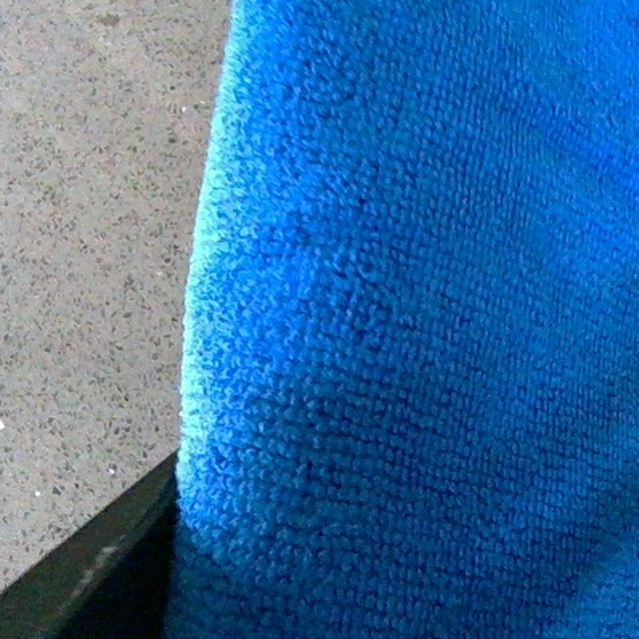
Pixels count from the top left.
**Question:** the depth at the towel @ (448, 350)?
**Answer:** ~8.6 centimeters

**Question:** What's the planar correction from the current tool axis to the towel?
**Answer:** Right: 0.0 centimeters; up: 2.5 centimeters

